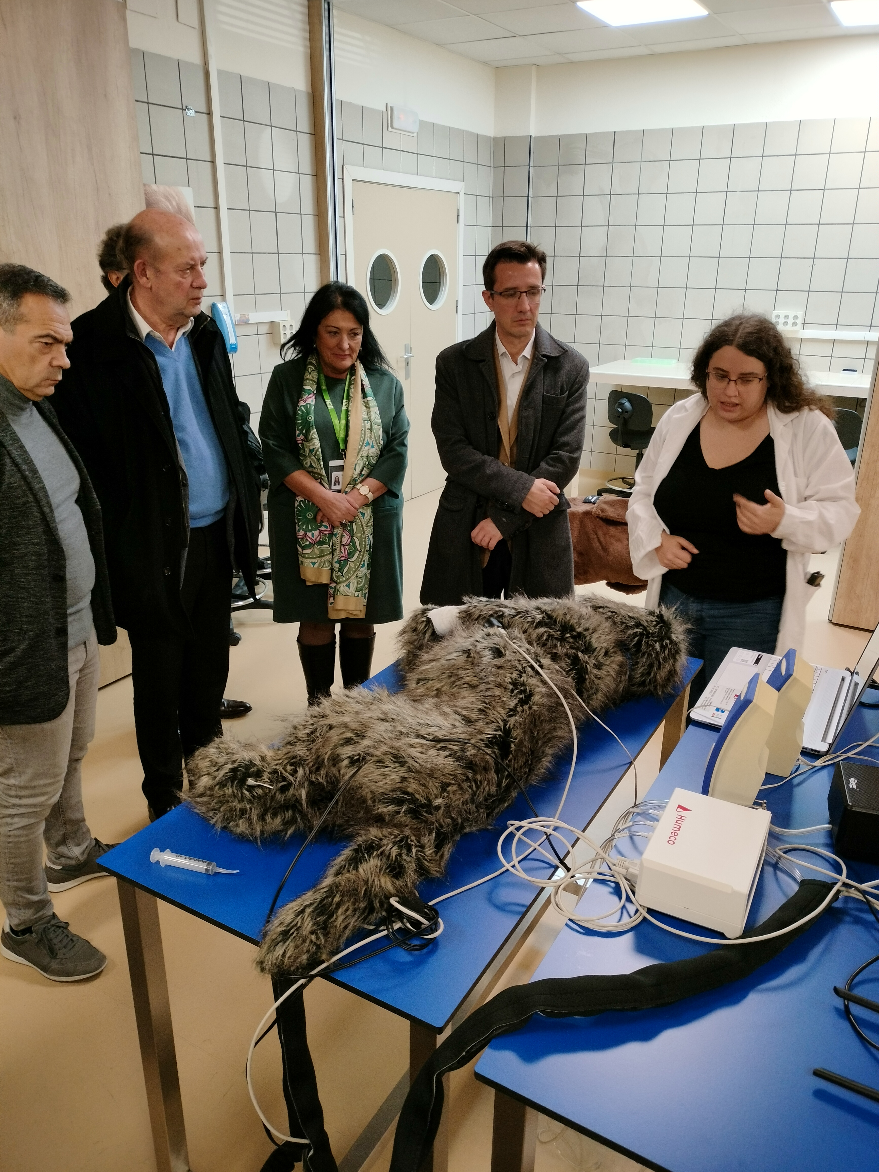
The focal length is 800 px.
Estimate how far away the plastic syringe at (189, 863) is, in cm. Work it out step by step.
Edge pixels: (149, 854), (239, 871)
Real span ≈ 13.8 cm
Span in the image = √((239 − 149)² + (871 − 854)²) = 92 px
Distance = focal length × real span / span in the image = 800 × 13.8 / 92 = 120.0 cm
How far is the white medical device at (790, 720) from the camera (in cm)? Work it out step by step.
Edge pixels: (790, 649), (789, 775)
Real span ≈ 21.9 cm
Span in the image = √((790 − 789)² + (775 − 649)²) = 126 px
Distance = focal length × real span / span in the image = 800 × 21.9 / 126 = 139.0 cm
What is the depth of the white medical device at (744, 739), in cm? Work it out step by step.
Edge pixels: (760, 675), (725, 801)
Real span ≈ 20.8 cm
Span in the image = √((760 − 725)² + (801 − 675)²) = 131 px
Distance = focal length × real span / span in the image = 800 × 20.8 / 131 = 127.0 cm
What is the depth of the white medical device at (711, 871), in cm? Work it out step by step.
Edge pixels: (719, 798), (685, 919)
Real span ≈ 16.9 cm
Span in the image = √((719 − 685)² + (919 − 798)²) = 126 px
Distance = focal length × real span / span in the image = 800 × 16.9 / 126 = 107.3 cm
